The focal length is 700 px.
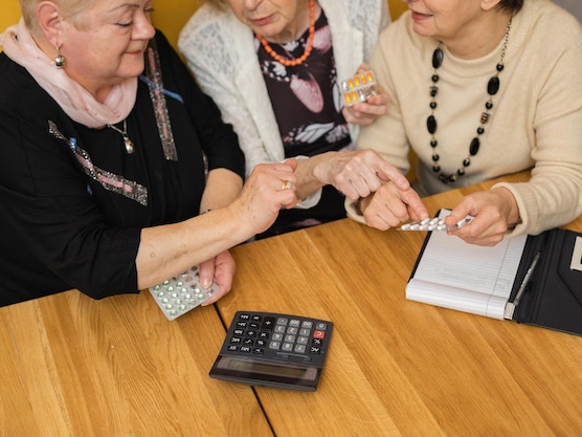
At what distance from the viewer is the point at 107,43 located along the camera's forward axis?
1.31m

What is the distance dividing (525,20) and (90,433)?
112 cm

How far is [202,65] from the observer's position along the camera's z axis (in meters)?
1.67

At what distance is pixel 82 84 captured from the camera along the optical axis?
1.39 meters

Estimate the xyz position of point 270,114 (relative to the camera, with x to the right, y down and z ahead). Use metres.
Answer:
(-0.05, -0.25, 1.70)

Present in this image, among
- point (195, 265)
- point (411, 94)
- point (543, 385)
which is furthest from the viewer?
point (411, 94)

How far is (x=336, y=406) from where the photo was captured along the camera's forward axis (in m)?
1.09

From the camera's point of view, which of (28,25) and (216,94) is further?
(216,94)

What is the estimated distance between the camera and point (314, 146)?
179 cm

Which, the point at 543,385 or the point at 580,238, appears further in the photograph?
the point at 580,238

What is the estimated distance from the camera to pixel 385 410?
3.55ft

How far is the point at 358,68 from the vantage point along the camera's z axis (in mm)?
1576

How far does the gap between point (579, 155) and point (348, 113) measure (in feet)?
1.63

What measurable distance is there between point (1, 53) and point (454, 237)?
938mm

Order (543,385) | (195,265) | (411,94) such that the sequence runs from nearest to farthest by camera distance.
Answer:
(543,385)
(195,265)
(411,94)

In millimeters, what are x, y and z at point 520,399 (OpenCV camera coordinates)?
(354, 279, 1081)

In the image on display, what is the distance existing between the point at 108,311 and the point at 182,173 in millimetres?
409

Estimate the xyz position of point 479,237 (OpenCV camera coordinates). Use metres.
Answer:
(0.34, 0.03, 1.27)

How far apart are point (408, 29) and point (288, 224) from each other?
56cm

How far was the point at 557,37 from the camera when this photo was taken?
1.38 m

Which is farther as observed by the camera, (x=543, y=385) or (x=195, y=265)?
(x=195, y=265)

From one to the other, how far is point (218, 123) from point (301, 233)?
406 mm

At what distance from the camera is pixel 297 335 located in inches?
46.4
